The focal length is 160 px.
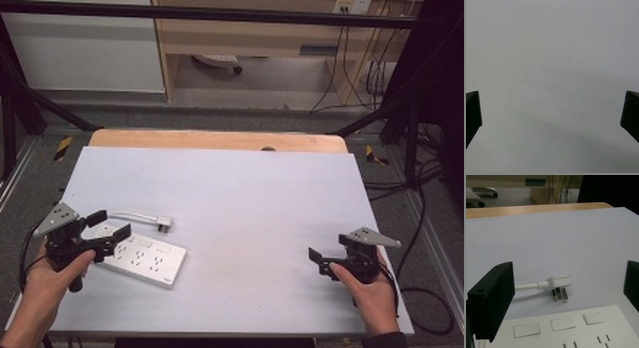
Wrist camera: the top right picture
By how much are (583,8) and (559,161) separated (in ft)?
0.766

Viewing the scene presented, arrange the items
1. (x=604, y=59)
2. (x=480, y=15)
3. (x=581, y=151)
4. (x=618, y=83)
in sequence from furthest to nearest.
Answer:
(x=480, y=15) > (x=604, y=59) > (x=618, y=83) > (x=581, y=151)

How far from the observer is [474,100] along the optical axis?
3.30 inches

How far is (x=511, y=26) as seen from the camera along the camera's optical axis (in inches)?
9.75

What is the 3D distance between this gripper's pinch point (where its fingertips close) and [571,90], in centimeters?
5.3

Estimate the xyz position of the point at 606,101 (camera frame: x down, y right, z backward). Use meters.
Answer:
(0.014, 0.050, -0.151)

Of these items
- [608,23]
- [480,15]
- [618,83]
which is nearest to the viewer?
[618,83]

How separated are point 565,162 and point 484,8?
0.314m

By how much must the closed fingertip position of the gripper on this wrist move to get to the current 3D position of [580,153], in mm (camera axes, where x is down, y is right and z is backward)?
(46, 24, -11)

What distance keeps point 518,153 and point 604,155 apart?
67mm

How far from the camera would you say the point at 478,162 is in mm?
123

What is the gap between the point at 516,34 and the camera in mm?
233

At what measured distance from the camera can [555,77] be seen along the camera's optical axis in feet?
0.570

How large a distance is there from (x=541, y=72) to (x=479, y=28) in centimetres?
15.8

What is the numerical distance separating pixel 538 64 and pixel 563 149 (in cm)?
10.2

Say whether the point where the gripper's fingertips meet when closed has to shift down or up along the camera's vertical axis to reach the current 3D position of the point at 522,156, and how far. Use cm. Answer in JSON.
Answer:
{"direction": "down", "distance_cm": 5.0}

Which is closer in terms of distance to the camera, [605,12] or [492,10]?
[605,12]

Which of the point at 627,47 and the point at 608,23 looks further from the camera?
the point at 608,23

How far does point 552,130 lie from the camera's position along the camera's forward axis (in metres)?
0.136

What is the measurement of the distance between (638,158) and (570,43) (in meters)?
0.144

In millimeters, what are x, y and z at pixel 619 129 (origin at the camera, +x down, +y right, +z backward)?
(35, 54, -133)

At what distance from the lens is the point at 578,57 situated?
18.9 centimetres

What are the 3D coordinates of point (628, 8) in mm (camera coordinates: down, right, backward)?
(-118, 113, -247)

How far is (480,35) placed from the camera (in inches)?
9.46

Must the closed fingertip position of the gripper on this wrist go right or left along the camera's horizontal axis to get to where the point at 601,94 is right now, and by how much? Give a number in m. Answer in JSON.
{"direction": "right", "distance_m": 0.049}

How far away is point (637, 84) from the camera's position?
6.27 inches
